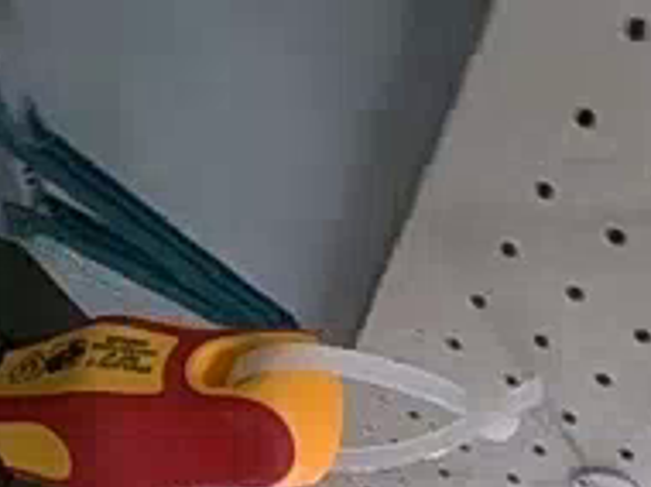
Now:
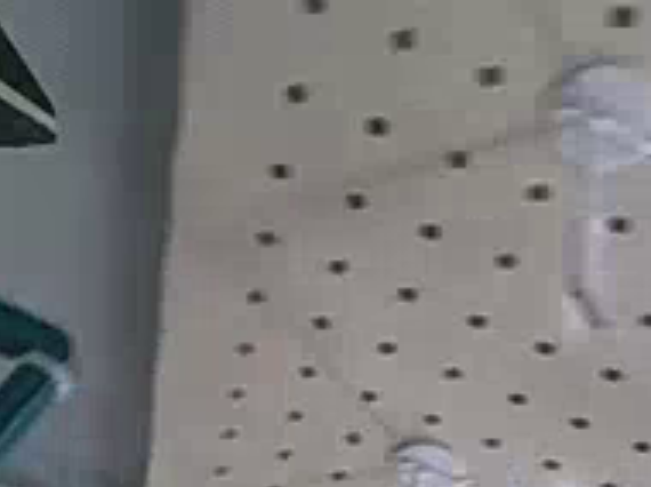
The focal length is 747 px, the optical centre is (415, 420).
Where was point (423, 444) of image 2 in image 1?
[611, 474]
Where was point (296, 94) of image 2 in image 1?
[586, 119]
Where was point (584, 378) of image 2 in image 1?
out of view
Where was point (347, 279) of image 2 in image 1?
[582, 307]
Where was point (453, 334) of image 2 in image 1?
out of view
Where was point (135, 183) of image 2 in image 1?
[380, 157]
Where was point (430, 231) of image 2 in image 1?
out of view
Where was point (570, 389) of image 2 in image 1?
out of view
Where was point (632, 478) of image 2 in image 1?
out of view
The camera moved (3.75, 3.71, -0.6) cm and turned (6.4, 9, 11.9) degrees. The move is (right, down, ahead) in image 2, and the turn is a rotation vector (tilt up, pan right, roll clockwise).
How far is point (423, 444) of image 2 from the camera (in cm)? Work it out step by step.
Same point in image 1: (611, 474)
Lens distortion: small
With the camera's turn undone = (611, 474) rotated by (-6.4, -9, -11.9) degrees = (507, 527)
Disparity in x = 507 - 423 = 84 px
Pixels from centre = 507 - 415 = 92 px
Depth = (focal length * move right - pixels from centre * move ahead) / disparity = (747 * 3.75 - 92 * (-0.6)) / 84 = (2801.25 - (-55.2)) / 84 = 2856.45 / 84 = 34.0 cm
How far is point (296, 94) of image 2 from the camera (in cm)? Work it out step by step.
Same point in image 1: (586, 119)
Lens distortion: small
With the camera's turn undone = (586, 119) rotated by (-6.4, -9, -11.9) degrees = (409, 201)
Disparity in x = 409 - 296 = 113 px
Pixels from centre = 409 - 415 = -6 px
Depth = (focal length * move right - pixels from centre * move ahead) / disparity = (747 * 3.75 - (-6) * (-0.6)) / 113 = (2801.25 - 3.6) / 113 = 2797.65 / 113 = 24.8 cm
